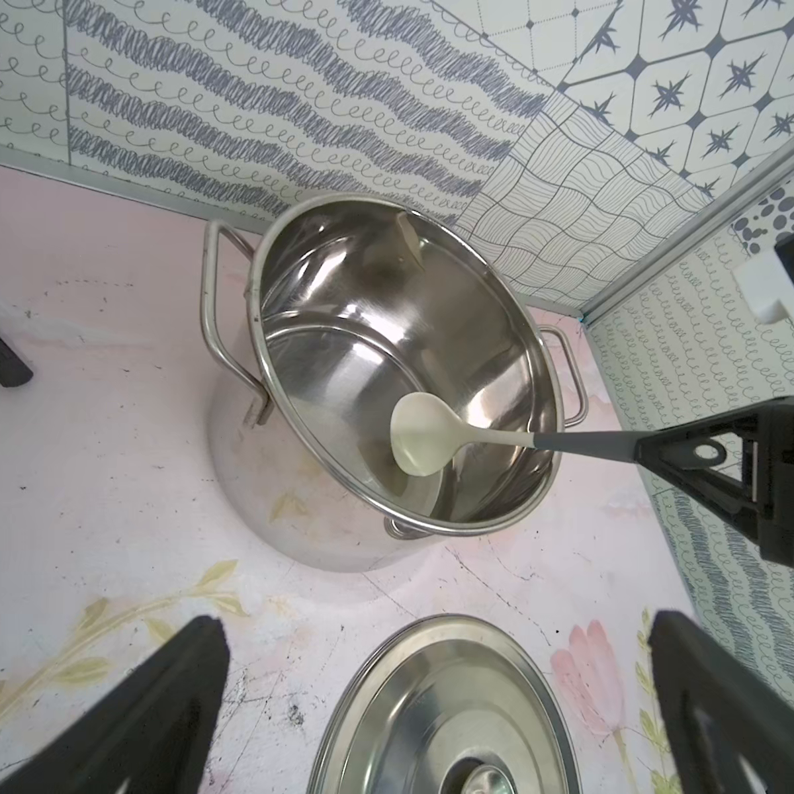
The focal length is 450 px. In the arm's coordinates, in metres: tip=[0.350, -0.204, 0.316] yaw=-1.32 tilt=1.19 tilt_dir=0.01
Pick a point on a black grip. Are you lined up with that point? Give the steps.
Black grip: at (2, 362)
Where the gripper would land if lowered straight down: (205, 715)
Error right in the image ≈ -0.191 m
Error up in the image ≈ 0.184 m
Image right, in the arm's axes = (cos(yaw), sin(yaw)) = (cos(-1.32), sin(-1.32)) = (0.248, -0.969)
Image up, in the arm's axes = (-sin(yaw), cos(yaw)) = (0.969, 0.248)
Move = error right · image right + error up · image up = -0.191 · (0.248, -0.969) + 0.184 · (0.969, 0.248) = (0.131, 0.231) m
Target = tip + move = (0.350, -0.204) + (0.131, 0.231) = (0.481, 0.027) m
Distance to move = √(0.131² + 0.231²) = 0.266 m
Lined up (within 0.02 m)? 0.266 ≥ 0.02, so no
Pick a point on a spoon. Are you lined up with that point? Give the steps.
Spoon: at (430, 431)
Where the gripper would land if lowered straight down: (205, 715)
Error right in the image ≈ 0.139 m
Error up in the image ≈ 0.224 m
Image right, in the arm's axes = (cos(yaw), sin(yaw)) = (cos(-1.32), sin(-1.32)) = (0.248, -0.969)
Image up, in the arm's axes = (-sin(yaw), cos(yaw)) = (0.969, 0.248)
Move = error right · image right + error up · image up = 0.139 · (0.248, -0.969) + 0.224 · (0.969, 0.248) = (0.252, -0.079) m
Target = tip + move = (0.350, -0.204) + (0.252, -0.079) = (0.602, -0.283) m
Distance to move = √(0.252² + (-0.079)²) = 0.264 m
Lined up (within 0.02 m)? 0.264 ≥ 0.02, so no
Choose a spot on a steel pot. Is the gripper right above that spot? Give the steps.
Steel pot: at (382, 312)
Where the gripper would land if lowered straight down: (205, 715)
Error right in the image ≈ 0.069 m
Error up in the image ≈ 0.336 m
Image right, in the arm's axes = (cos(yaw), sin(yaw)) = (cos(-1.32), sin(-1.32)) = (0.248, -0.969)
Image up, in the arm's axes = (-sin(yaw), cos(yaw)) = (0.969, 0.248)
Move = error right · image right + error up · image up = 0.069 · (0.248, -0.969) + 0.336 · (0.969, 0.248) = (0.343, 0.016) m
Target = tip + move = (0.350, -0.204) + (0.343, 0.016) = (0.693, -0.188) m
Distance to move = √(0.343² + 0.016²) = 0.343 m
Lined up (within 0.02 m)? 0.343 ≥ 0.02, so no
